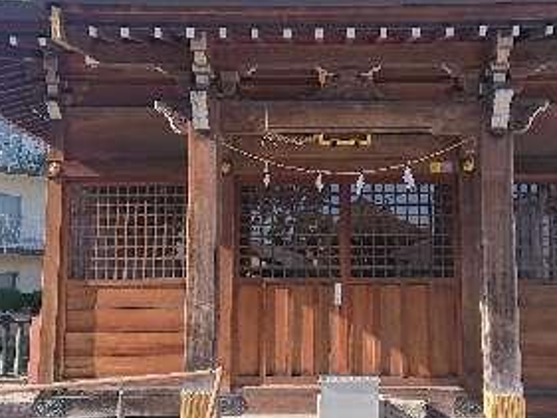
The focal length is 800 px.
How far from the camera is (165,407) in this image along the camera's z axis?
780 cm

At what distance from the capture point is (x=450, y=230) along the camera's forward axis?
26.5ft

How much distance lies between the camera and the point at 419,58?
714cm

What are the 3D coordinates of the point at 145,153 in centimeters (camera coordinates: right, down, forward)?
(-134, -56, 809)

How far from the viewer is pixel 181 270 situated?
812cm

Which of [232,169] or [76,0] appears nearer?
[76,0]

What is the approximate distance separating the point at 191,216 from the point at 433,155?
2.46 metres

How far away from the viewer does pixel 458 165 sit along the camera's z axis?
312 inches

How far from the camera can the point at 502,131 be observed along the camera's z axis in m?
7.04

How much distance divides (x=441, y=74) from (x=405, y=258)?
189 centimetres

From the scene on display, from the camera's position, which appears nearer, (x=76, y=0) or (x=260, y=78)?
(x=76, y=0)

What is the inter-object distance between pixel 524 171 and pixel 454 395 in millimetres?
2320

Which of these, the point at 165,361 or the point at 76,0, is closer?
the point at 76,0

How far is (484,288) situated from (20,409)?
8.29 meters

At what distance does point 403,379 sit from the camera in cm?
786

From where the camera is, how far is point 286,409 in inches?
304

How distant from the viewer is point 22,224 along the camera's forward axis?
31901 mm

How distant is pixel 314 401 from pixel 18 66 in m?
4.40

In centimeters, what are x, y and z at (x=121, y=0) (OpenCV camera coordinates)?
(-125, -167, 640)

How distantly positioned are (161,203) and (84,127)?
1.09m

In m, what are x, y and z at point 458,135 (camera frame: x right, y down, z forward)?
(1.66, -0.68, 7.27)
